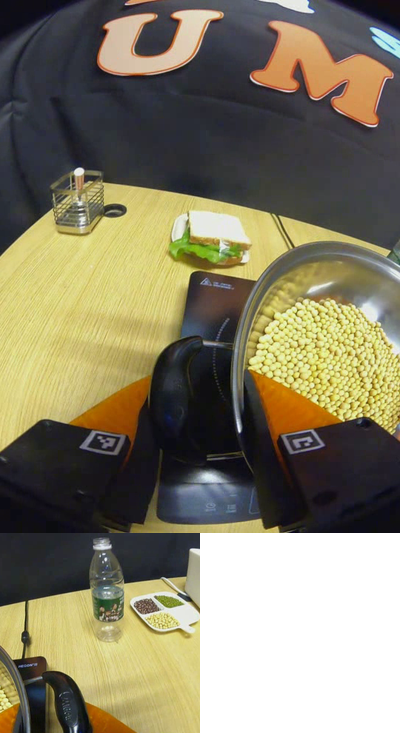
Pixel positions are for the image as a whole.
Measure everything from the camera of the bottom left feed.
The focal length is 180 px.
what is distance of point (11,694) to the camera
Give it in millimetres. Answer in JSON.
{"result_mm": 145}
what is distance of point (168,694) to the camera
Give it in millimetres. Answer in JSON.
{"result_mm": 254}
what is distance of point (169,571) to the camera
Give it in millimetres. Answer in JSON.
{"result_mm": 670}
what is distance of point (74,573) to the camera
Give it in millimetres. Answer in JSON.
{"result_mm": 566}
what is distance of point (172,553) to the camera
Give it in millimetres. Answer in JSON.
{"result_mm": 617}
